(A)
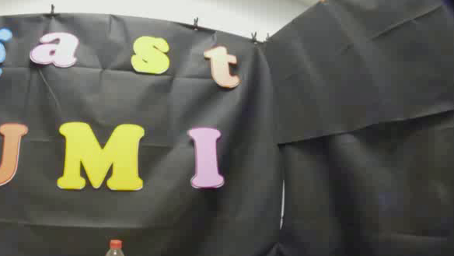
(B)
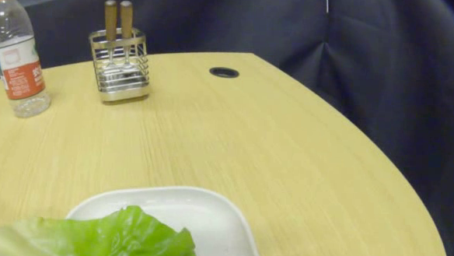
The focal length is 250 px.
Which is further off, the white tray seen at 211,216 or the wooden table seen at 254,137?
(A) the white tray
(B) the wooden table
B
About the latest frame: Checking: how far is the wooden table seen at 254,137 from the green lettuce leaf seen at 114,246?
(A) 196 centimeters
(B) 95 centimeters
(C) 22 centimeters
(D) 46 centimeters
C
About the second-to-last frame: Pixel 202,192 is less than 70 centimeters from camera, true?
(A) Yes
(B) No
B
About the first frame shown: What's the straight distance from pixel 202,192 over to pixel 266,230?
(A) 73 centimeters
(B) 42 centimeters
B
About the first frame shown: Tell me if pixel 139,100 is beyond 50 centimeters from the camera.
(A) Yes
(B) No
A
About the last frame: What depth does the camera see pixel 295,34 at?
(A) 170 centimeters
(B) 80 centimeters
B
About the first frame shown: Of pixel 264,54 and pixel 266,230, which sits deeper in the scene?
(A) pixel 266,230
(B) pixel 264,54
B
